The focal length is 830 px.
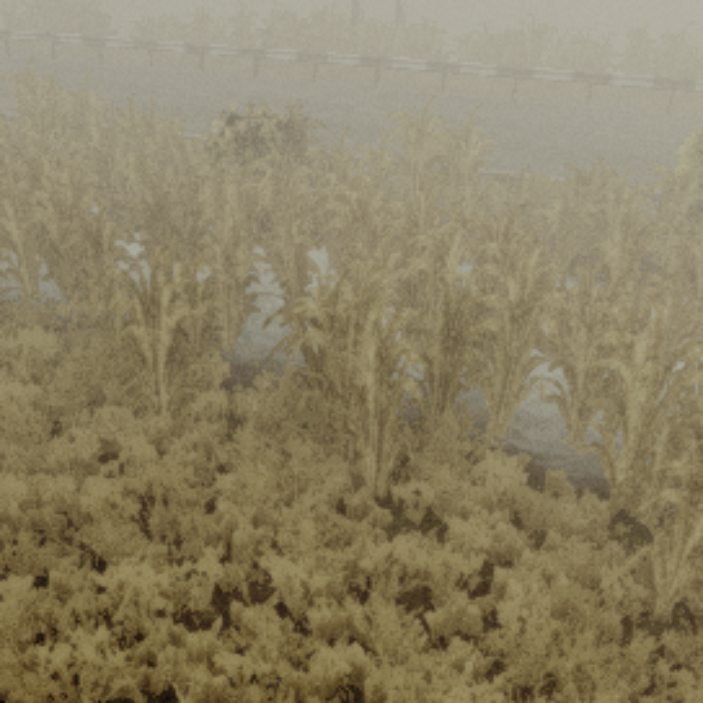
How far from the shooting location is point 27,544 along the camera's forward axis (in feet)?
21.6

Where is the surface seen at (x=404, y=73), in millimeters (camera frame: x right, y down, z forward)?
(1476, -8256, 26631)

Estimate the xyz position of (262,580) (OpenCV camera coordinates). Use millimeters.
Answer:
(-774, 1977, 6850)

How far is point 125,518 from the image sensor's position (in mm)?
7298

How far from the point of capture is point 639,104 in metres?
24.5

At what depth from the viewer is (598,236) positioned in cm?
1337

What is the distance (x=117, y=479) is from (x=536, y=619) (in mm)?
4085

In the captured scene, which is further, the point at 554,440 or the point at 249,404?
the point at 554,440

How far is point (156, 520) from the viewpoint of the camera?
726cm

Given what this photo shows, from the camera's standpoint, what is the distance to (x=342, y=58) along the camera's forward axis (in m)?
25.4

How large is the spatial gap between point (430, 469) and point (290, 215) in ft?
16.6

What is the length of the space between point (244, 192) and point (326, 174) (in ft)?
4.14

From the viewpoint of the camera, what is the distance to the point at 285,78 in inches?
1046

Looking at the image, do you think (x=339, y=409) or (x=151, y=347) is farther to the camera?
(x=151, y=347)

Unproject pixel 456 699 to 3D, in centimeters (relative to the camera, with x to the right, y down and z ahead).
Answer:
(71, 240, 551)

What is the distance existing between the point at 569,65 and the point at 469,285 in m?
18.7

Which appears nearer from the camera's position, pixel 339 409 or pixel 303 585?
pixel 303 585

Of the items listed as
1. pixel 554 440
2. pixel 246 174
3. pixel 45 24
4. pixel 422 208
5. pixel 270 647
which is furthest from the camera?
pixel 45 24

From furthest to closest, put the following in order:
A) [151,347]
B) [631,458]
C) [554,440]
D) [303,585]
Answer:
[554,440], [151,347], [631,458], [303,585]

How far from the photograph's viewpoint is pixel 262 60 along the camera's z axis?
28343 millimetres

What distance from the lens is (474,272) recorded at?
10.2 metres

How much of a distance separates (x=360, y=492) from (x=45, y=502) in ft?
9.86

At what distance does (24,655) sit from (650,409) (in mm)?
5713
